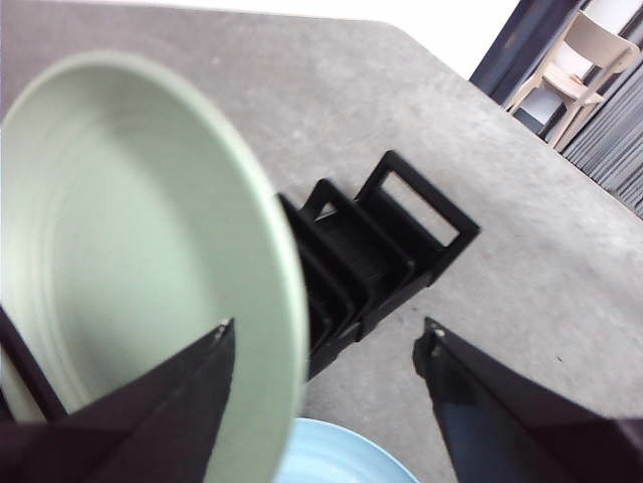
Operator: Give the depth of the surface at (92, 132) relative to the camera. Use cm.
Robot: 20.7 cm.
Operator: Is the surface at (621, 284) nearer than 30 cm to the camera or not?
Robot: No.
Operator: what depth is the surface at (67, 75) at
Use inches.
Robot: 7.3 in.
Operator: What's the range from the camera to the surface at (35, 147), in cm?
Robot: 21.5 cm.
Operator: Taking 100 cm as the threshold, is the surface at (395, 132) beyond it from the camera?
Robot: No.
